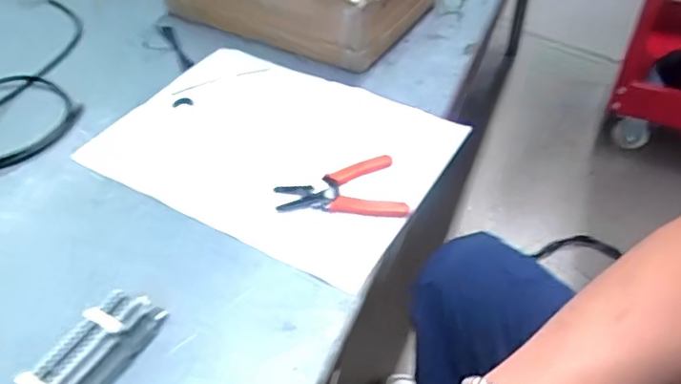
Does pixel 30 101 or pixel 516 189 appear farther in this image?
pixel 516 189

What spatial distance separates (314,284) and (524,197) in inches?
35.74

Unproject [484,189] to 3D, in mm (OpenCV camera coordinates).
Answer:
(335, -6, 1342)

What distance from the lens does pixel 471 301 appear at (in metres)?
0.56

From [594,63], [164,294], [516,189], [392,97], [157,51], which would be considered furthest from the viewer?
[594,63]

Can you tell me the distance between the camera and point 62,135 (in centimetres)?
81.6

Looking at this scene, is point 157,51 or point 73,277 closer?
point 73,277

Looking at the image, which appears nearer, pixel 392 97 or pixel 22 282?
pixel 22 282

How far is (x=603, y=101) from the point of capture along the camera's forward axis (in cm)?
164.6

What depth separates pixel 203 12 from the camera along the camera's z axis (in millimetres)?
1017

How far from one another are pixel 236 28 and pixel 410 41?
29.8 centimetres

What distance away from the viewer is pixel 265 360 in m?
0.54

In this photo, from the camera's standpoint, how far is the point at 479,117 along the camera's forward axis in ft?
5.03

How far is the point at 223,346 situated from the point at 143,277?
0.13 meters

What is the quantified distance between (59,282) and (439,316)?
400 millimetres

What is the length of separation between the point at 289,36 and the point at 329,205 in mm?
371

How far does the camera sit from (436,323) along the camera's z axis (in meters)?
0.60

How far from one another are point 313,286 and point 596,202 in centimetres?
104.9

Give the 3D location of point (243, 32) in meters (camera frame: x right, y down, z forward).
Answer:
(-0.164, -0.269, 0.982)

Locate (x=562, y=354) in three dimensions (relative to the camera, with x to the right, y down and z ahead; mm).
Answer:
(106, 78, 278)

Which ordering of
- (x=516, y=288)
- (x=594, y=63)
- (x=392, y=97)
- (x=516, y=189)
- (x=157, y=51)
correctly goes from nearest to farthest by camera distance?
(x=516, y=288) < (x=392, y=97) < (x=157, y=51) < (x=516, y=189) < (x=594, y=63)

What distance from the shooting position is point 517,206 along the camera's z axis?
4.502 ft

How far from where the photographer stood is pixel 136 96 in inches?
34.29
